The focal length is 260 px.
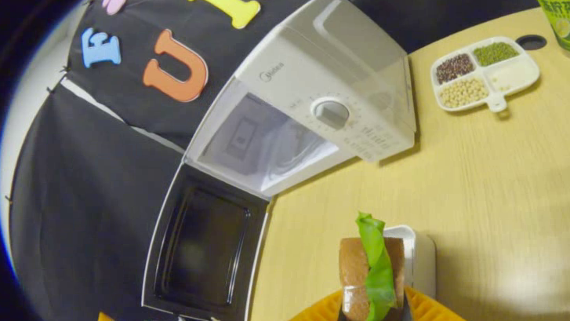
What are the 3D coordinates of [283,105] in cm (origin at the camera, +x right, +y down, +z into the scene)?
(-0.5, -7.1, 28.4)

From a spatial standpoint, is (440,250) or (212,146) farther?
(212,146)

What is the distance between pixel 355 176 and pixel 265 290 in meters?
0.315

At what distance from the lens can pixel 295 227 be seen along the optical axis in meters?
0.457

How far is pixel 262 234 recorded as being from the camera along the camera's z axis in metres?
0.534

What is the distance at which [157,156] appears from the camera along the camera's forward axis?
3.004 ft

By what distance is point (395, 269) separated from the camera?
10.5 cm

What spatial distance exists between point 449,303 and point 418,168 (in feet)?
0.641

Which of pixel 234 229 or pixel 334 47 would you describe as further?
pixel 234 229

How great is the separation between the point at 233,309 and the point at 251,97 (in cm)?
46.4

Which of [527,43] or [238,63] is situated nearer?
[527,43]

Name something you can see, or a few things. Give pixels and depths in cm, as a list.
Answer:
- bench (565, 204): 10.7 cm
- sandwich (371, 289): 9.7 cm
- white divided dish (484, 73): 24.1 cm

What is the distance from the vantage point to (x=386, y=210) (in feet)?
0.972

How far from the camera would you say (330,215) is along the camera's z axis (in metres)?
0.388

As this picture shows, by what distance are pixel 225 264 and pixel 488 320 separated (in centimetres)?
48.3

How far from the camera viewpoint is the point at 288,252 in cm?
44.0

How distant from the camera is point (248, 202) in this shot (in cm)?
54.3

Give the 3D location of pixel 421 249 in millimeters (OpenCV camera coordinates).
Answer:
(117, 88, 183)
